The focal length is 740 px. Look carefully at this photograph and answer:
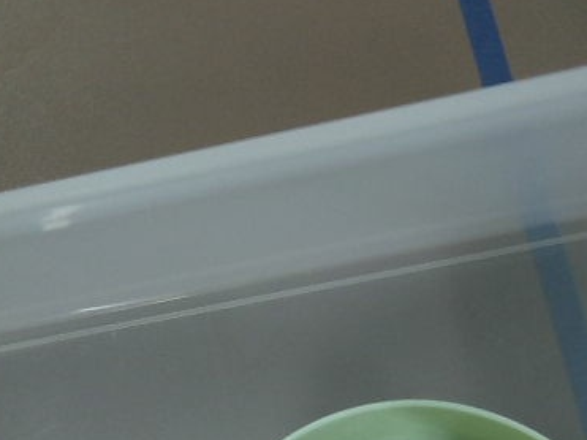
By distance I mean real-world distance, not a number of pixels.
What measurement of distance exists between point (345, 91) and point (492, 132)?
9.9 centimetres

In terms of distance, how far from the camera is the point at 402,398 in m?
0.225

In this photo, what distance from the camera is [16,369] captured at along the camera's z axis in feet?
0.811

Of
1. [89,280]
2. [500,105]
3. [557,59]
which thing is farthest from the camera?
[557,59]

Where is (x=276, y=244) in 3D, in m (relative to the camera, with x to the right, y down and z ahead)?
(-0.005, 0.007, 0.214)

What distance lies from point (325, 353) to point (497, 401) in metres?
0.056

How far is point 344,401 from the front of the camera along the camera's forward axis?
0.228 m

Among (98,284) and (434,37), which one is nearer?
(98,284)

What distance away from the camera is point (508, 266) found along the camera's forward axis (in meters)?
0.228

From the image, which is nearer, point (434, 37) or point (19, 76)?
point (434, 37)

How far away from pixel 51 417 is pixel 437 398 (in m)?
0.126

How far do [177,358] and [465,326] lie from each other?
0.306ft

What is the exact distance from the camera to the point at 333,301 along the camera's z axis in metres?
0.235

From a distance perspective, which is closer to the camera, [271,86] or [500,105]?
[500,105]

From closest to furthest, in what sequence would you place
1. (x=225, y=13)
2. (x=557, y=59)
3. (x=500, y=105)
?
(x=500, y=105)
(x=557, y=59)
(x=225, y=13)

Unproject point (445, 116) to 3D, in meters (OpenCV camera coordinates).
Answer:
(0.030, -0.020, 0.145)

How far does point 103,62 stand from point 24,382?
113 millimetres

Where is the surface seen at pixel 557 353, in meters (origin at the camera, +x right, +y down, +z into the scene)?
(0.081, 0.041, 0.220)

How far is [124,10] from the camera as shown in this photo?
26.9 cm

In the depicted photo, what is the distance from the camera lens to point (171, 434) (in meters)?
0.235

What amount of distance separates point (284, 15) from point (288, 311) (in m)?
0.101

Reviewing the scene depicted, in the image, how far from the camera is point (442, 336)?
227 millimetres

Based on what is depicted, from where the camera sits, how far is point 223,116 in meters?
0.255
